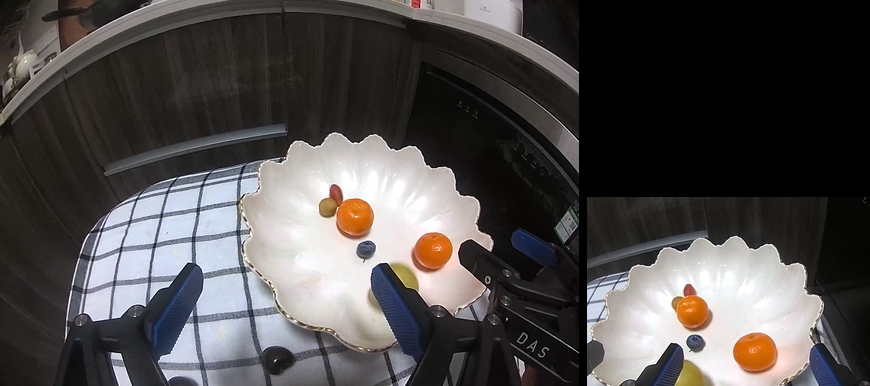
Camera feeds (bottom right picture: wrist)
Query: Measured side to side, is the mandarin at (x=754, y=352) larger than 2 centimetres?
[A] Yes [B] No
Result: A
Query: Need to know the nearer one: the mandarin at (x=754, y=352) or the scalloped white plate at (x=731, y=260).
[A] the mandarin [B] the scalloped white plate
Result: A
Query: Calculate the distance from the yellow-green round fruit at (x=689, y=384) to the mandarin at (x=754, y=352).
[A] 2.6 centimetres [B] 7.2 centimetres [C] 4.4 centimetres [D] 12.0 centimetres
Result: B
